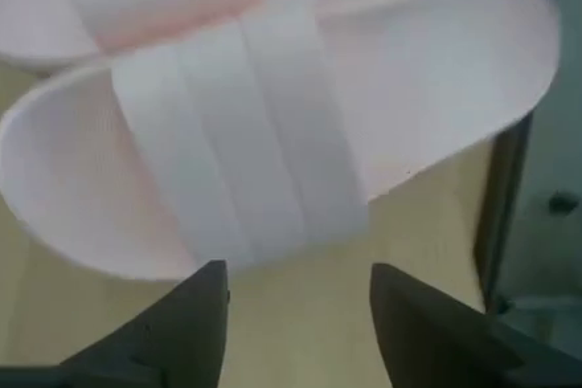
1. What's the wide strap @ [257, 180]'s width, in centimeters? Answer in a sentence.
To fit around the wide strap @ [257, 180], the fingers should spread 6.9 centimeters.
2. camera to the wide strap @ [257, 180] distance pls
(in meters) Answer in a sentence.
From where the picture was taken, the wide strap @ [257, 180] is about 0.156 meters away.
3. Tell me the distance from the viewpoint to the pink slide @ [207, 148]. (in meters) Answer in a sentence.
In camera coordinates, the pink slide @ [207, 148] has a depth of 0.150 meters.
